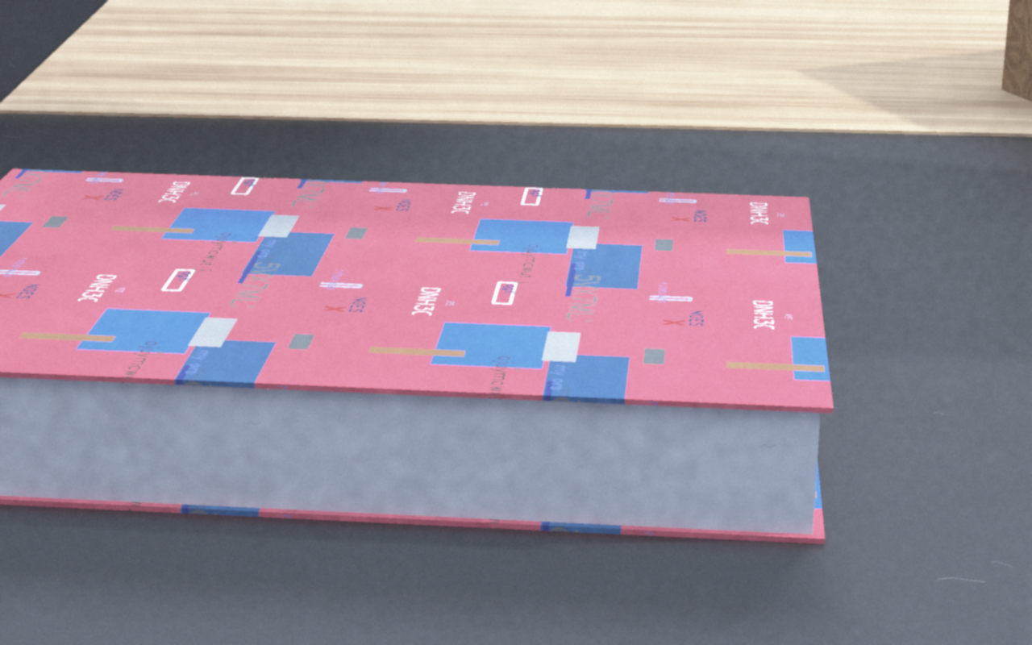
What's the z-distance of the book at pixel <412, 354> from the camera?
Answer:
394 millimetres
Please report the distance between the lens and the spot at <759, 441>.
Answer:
378 millimetres
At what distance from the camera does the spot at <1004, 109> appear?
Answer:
655 millimetres
